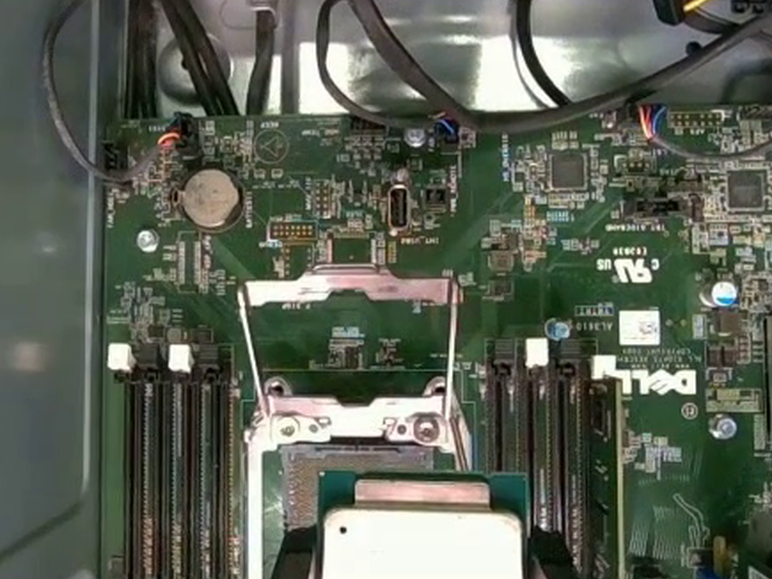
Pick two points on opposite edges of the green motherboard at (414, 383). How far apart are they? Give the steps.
Physical size: about 22.5 cm
Edge pixels: (103, 383), (769, 383)
Size in pixels = 769 - 103 = 666 px
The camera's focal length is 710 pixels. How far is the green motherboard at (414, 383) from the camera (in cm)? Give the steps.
Distance from the camera = focal length * physical size / size in pixels = 710 * 22.5 / 666 = 24.0 cm
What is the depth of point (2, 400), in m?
0.19
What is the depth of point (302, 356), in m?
0.24
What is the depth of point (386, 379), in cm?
24.1
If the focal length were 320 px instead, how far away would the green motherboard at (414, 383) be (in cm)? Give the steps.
Distance from the camera = focal length * physical size / size in pixels = 320 * 22.5 / 666 = 10.8 cm
